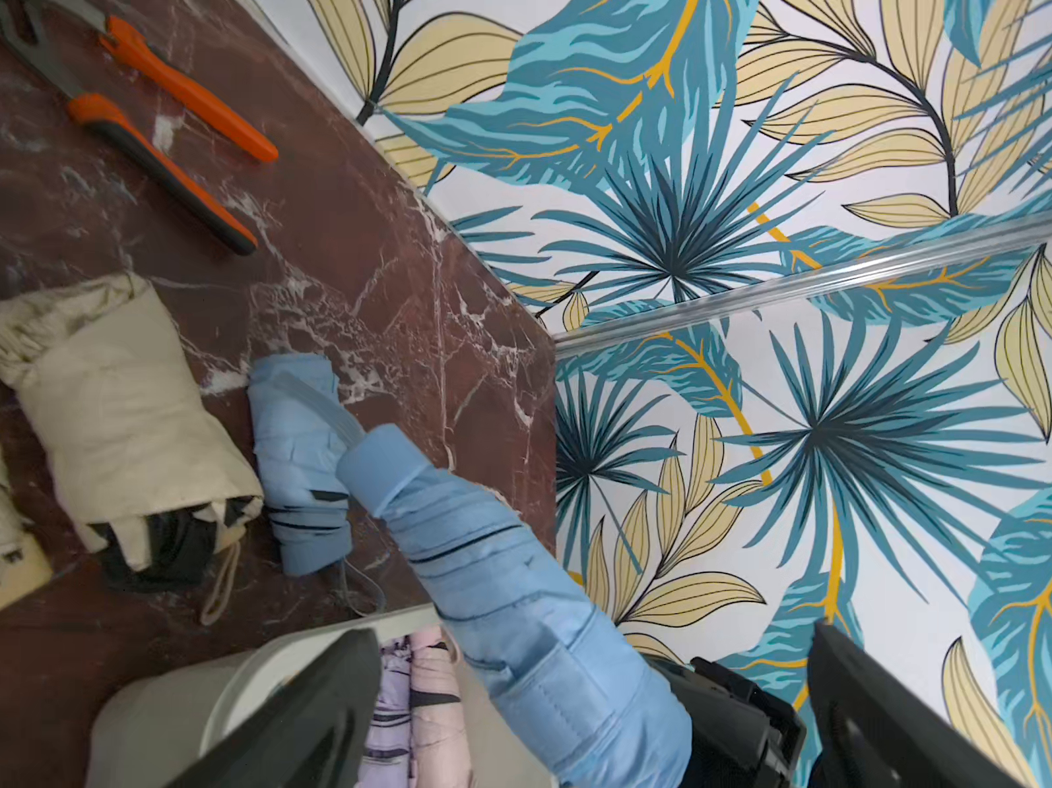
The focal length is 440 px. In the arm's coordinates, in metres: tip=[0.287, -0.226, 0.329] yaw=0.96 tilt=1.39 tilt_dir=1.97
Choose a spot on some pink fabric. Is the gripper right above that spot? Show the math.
Pink fabric: pixel (442, 759)
Where the gripper would land: left of the picture
Gap right in the picture ≈ 0.296 m
Gap up in the picture ≈ -0.069 m
Picture right, in the arm's axes = (cos(yaw), sin(yaw)) = (cos(0.96), sin(0.96)) = (0.574, 0.819)
Picture up, in the arm's axes = (-sin(yaw), cos(yaw)) = (-0.819, 0.574)
Move = gap right · picture right + gap up · picture up = 0.296 · (0.574, 0.819) + (-0.069) · (-0.819, 0.574) = (0.226, 0.203) m
New position = tip + move = (0.287, -0.226) + (0.226, 0.203) = (0.513, -0.023) m
Distance to move = √(0.226² + 0.203²) = 0.304 m
Lined up (within 0.02 m)? 0.304 ≥ 0.02, so no
